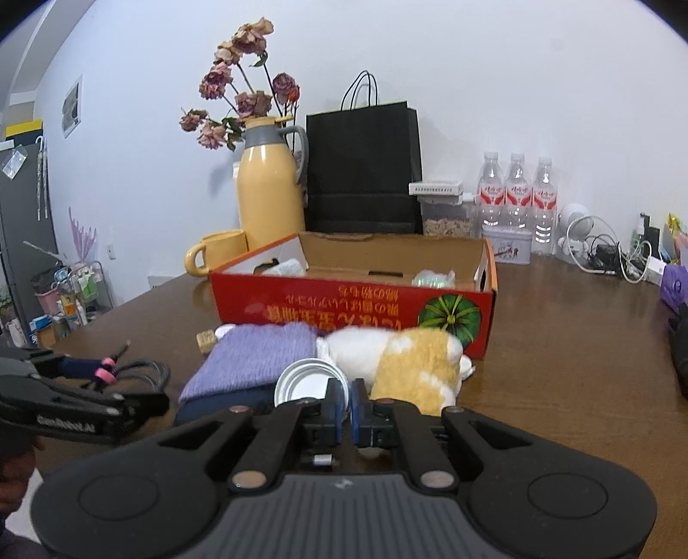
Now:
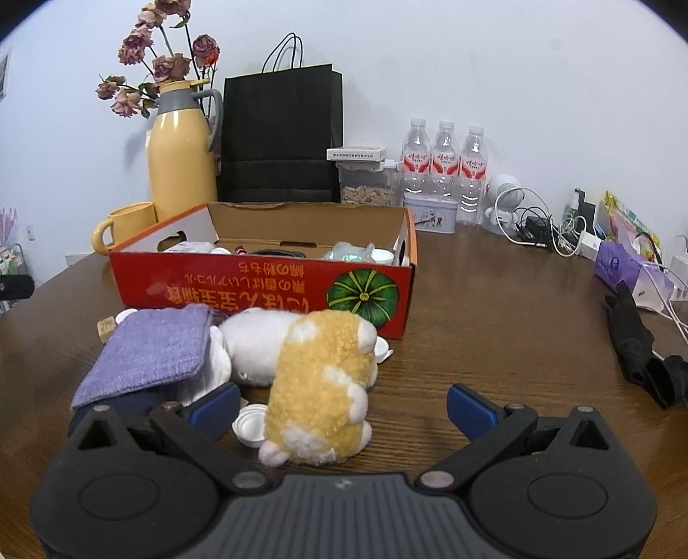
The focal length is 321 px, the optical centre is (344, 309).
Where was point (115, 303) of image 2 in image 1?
[210, 320]
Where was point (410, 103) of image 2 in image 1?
[482, 137]
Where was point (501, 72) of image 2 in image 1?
[562, 100]
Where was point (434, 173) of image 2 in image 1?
[509, 205]
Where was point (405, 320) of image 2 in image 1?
[486, 341]
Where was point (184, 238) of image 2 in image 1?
[276, 264]
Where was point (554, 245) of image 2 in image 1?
[622, 272]
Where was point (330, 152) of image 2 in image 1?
[411, 186]
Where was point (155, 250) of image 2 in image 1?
[253, 273]
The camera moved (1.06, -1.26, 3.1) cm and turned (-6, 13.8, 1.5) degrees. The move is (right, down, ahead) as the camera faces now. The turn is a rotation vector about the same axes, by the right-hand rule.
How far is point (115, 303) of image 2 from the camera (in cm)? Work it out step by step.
Match in image 1: (210, 320)
Lens distortion: too large to triangulate
Estimated depth ≈ 32.2 cm
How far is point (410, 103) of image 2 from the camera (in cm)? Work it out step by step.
Match in image 1: (482, 137)
Lens distortion: too large to triangulate
Estimated depth ≈ 57.7 cm
